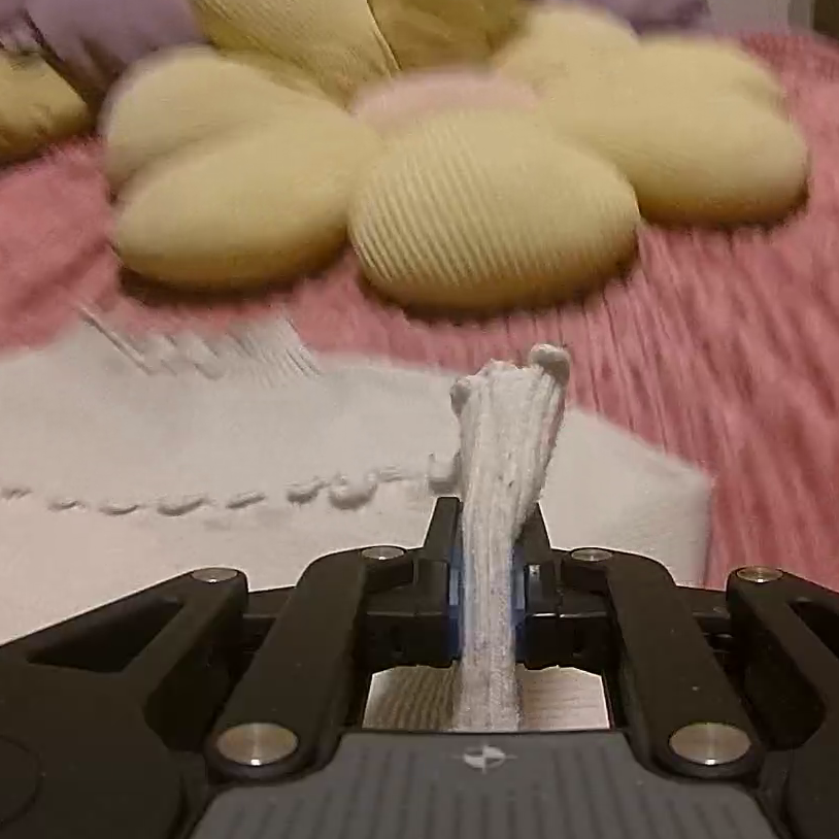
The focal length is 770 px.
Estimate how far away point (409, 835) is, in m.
0.046
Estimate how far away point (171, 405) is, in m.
0.318
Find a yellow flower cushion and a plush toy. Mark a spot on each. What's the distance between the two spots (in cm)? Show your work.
Yellow flower cushion: pixel (476, 214), depth ~ 37.4 cm
Plush toy: pixel (488, 144), depth ~ 40.7 cm
Offset across the image ~ 4.4 cm
Depth offset = 40.7 - 37.4 = 3.3 cm
Distance = sqrt(offset across the image**2 + depth offset**2) = sqrt(4.4**2 + 3.3**2) = 5.5 cm
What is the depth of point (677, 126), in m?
0.441
